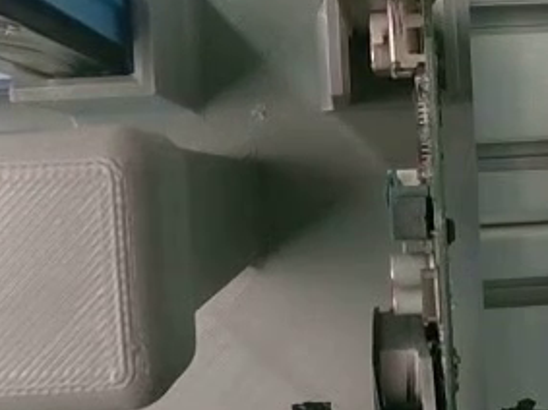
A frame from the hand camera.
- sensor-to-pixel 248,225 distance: 20 cm
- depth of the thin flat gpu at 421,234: 14 cm
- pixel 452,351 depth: 14 cm
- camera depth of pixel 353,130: 21 cm
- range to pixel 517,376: 22 cm
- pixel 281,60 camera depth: 22 cm
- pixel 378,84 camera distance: 19 cm
